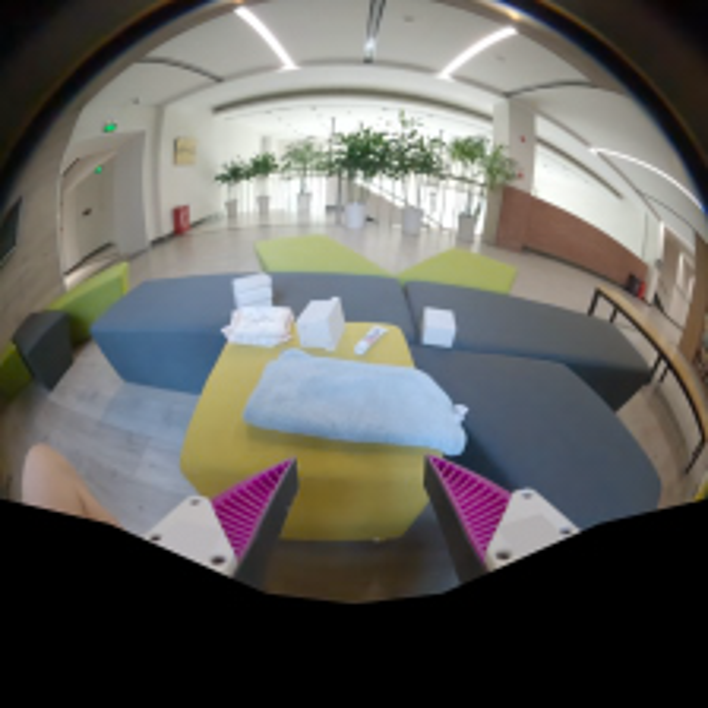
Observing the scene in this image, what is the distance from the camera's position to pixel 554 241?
399.7 centimetres

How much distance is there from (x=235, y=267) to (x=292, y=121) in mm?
5277

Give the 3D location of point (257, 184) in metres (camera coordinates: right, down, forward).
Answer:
(-2.222, -3.863, 5.195)

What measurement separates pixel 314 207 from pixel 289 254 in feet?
16.343

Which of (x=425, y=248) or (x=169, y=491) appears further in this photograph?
(x=425, y=248)

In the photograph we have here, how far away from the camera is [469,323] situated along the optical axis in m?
0.811

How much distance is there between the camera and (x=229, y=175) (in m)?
4.902

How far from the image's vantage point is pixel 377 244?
128.60 inches

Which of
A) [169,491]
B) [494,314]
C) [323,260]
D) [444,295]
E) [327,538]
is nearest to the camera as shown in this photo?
[327,538]

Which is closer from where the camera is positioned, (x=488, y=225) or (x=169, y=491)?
(x=169, y=491)

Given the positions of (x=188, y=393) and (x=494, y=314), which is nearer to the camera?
(x=494, y=314)

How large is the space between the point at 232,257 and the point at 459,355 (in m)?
2.871

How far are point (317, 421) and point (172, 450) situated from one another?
2.496 ft

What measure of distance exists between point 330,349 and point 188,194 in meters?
5.880

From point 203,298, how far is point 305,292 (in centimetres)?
39.0

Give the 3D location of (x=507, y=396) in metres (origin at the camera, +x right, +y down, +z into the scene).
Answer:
(0.348, 0.099, 0.557)

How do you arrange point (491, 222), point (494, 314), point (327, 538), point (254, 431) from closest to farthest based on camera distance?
point (254, 431) < point (327, 538) < point (494, 314) < point (491, 222)

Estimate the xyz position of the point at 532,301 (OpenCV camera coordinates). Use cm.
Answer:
(80.0, -23.2, 104.0)

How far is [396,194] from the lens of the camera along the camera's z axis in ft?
14.593

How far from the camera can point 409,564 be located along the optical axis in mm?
538

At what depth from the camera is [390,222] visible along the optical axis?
4.636m

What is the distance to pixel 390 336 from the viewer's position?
65.7cm

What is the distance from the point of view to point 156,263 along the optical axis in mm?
2808
